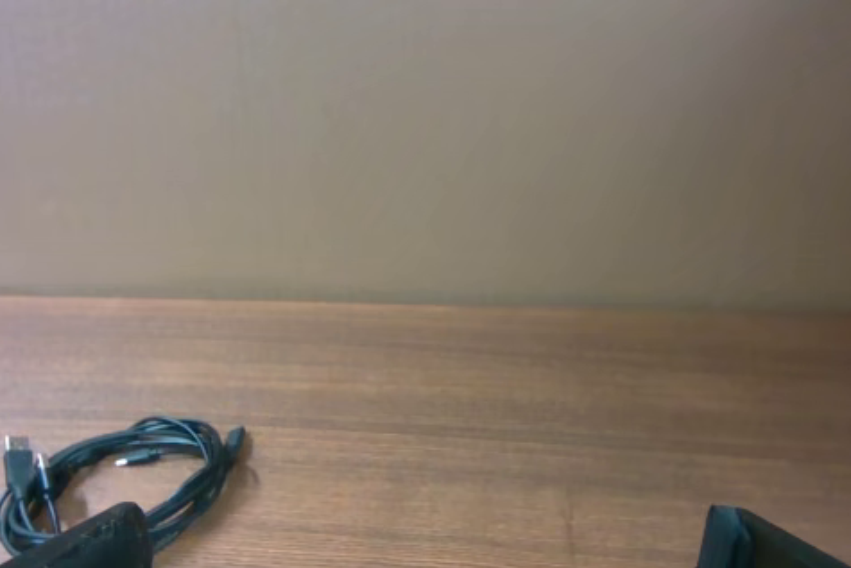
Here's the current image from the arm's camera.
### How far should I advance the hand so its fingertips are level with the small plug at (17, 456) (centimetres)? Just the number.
21.4

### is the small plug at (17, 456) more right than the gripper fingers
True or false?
False.

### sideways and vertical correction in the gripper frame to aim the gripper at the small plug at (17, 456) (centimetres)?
left: 25.9, down: 15.1

